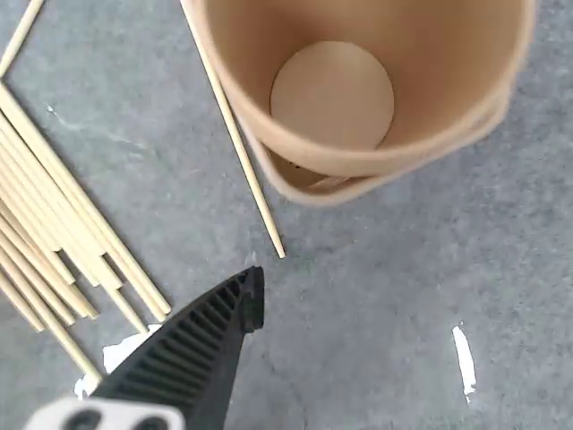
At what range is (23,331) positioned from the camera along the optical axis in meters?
0.27

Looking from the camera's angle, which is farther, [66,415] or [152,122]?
[152,122]

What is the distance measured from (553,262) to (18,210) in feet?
1.21

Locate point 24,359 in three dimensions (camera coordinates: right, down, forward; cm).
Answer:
(-18.4, 9.8, 27.3)

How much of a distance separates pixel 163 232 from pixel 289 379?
0.440ft

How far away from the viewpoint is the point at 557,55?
284mm

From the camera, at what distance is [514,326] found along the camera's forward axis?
289 millimetres

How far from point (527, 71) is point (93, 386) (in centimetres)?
37.0

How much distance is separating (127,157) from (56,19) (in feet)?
0.34

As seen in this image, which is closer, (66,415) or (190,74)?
(66,415)

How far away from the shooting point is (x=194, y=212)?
276mm

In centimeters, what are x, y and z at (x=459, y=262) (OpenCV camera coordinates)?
(11.6, 3.3, 28.5)

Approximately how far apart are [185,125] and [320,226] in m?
0.12

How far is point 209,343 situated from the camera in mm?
97

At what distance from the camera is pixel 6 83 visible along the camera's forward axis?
0.27 m

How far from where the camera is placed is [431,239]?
28.4 cm

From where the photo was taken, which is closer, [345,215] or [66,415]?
[66,415]

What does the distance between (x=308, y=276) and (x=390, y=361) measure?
0.275 feet

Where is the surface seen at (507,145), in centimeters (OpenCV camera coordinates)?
(14.8, -4.9, 28.4)

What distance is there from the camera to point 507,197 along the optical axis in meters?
0.28

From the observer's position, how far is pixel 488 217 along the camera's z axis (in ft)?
0.94
